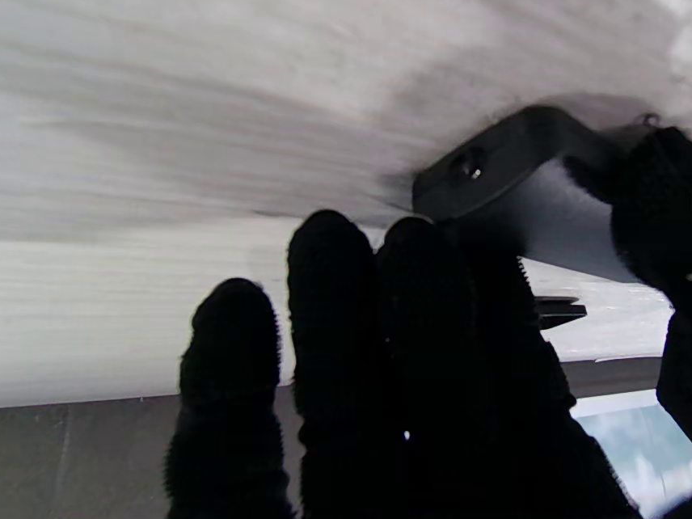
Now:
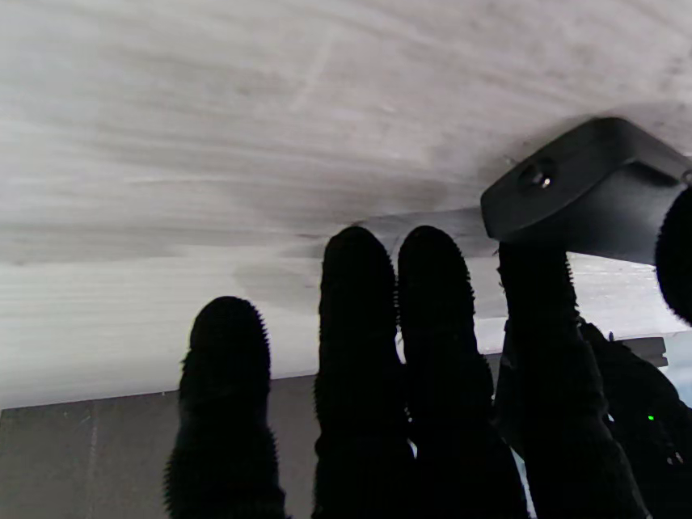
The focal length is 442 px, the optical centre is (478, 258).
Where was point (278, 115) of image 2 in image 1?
[195, 29]
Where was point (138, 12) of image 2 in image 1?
out of view
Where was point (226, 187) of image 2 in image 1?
[150, 138]
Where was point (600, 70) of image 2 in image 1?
out of view
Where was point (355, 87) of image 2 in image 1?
out of view
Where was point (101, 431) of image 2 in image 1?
[72, 437]
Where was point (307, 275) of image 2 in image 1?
[272, 265]
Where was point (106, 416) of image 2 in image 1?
[78, 422]
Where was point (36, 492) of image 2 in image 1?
out of view
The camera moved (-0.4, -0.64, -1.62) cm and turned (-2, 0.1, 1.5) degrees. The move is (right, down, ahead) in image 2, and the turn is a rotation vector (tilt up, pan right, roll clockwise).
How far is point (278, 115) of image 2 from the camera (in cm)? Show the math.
In image 1: (195, 29)
Lens distortion: small
Without the rotation = (195, 29) rotated by (2, -0.1, -1.5) degrees = (182, 17)
Parallax in y = 17 − 115 = -98 px
Pixels from centre = 17 − 258 = -241 px
Depth = (focal length × move down − pixels from centre × move ahead) ÷ parallax = (442 × (-0.64) − (-241) × (-1.62)) ÷ (-98) = (-282.88 − 390.42) ÷ (-98) = -673.3 ÷ (-98) = 6.9 cm
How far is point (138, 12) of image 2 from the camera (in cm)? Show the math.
In image 1: out of view, so can't triangulate
Depth ≈ 4.8 cm
